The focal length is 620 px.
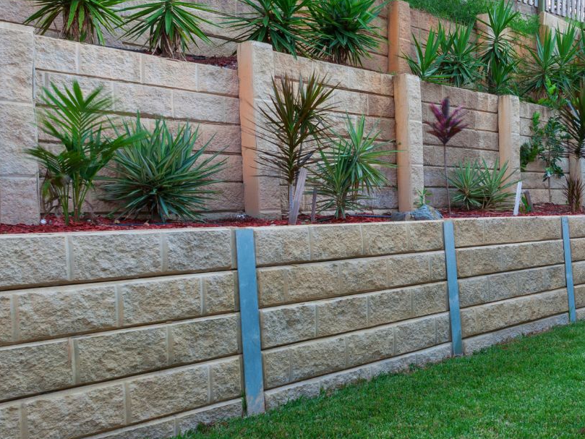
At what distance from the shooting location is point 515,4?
958 cm

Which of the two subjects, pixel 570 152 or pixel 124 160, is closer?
pixel 124 160

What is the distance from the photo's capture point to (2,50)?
3539 millimetres

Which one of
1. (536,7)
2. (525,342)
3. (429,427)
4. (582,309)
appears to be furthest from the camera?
(536,7)

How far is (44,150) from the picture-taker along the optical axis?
3.60 metres

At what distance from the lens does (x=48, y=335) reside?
103 inches

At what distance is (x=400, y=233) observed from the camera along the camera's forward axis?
13.5ft

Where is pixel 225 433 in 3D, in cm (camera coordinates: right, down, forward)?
(-31, 101, 300)

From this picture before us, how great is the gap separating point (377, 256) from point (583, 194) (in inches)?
212

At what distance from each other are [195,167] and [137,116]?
513 millimetres

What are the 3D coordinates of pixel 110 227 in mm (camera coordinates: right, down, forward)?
(-948, 41, 3367)

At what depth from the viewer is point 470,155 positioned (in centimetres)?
670

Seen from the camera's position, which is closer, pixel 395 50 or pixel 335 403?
pixel 335 403

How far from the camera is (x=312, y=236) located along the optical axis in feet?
11.8

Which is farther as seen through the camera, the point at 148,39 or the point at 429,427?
the point at 148,39

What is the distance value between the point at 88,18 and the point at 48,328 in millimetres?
2384

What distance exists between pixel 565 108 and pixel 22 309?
23.2ft

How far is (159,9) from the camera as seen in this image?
4.54m

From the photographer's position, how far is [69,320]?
2.68 m

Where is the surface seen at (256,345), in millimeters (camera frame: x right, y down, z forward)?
(-182, 660, 3311)

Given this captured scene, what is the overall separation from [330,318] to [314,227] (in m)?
0.55

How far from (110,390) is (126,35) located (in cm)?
285

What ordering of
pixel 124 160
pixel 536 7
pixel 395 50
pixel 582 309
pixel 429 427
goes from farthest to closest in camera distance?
pixel 536 7
pixel 395 50
pixel 582 309
pixel 124 160
pixel 429 427
